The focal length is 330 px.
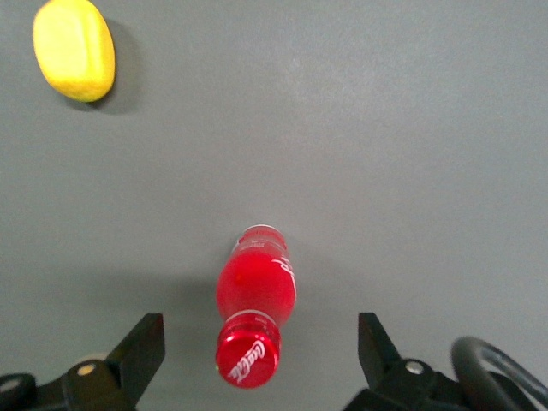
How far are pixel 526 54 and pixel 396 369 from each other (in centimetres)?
34.6

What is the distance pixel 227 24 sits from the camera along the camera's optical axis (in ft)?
0.958

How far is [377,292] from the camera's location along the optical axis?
32.5cm

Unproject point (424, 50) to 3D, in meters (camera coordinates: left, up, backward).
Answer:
(-0.135, 0.144, -0.302)

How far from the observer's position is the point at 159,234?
1.017 ft

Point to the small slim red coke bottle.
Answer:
(255,287)

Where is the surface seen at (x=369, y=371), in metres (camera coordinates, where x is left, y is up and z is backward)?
(-0.033, -0.061, -0.120)

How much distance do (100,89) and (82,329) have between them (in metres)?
0.225

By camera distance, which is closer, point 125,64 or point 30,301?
point 125,64

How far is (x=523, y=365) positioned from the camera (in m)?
0.341

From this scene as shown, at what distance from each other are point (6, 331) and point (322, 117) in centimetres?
36.3

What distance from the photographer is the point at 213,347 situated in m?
0.324

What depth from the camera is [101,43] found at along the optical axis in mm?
262

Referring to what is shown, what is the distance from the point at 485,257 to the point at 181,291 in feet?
0.989

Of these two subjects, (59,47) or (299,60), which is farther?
(299,60)

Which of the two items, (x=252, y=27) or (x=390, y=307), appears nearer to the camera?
(x=252, y=27)

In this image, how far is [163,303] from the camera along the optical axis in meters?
0.317

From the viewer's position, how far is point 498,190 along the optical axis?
31.9 centimetres
